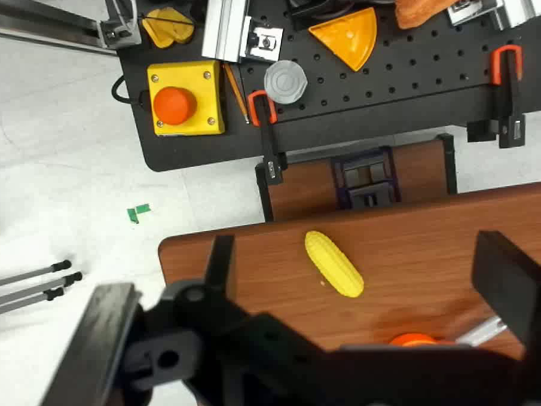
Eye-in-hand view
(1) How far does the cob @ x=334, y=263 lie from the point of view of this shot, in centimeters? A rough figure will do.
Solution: 48
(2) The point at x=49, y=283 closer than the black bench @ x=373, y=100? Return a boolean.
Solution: False
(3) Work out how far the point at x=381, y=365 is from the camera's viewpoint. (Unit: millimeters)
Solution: 90
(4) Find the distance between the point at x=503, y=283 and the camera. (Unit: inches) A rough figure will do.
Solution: 5
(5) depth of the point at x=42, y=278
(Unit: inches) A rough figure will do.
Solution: 58
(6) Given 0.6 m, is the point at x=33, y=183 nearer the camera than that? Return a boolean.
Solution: False
